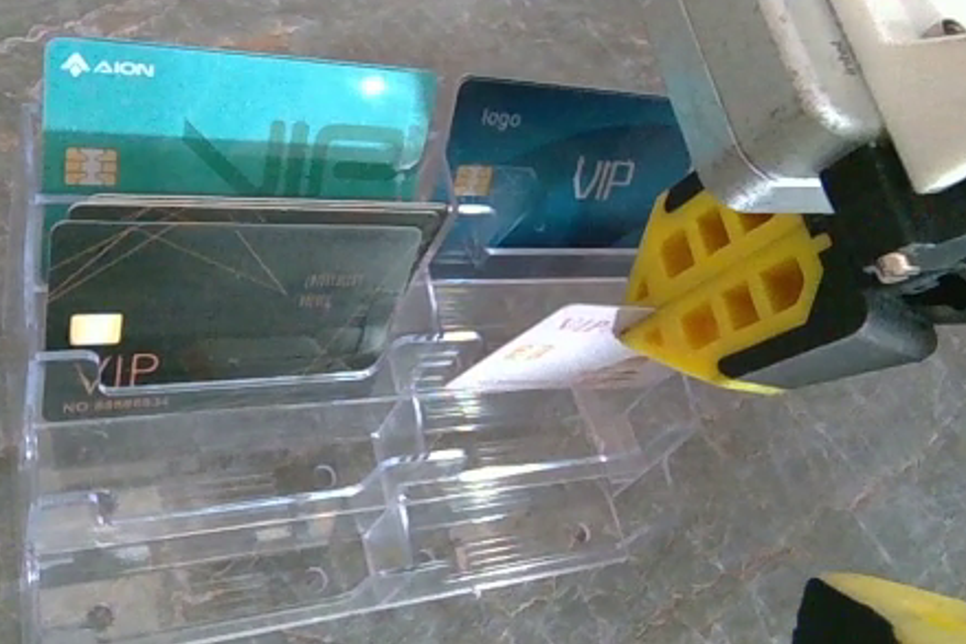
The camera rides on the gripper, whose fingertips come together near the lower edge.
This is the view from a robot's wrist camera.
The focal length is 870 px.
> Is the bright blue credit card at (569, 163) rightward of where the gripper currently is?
Yep
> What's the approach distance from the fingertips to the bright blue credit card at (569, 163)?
163mm
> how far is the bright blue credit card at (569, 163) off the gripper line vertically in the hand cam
Up by 3mm
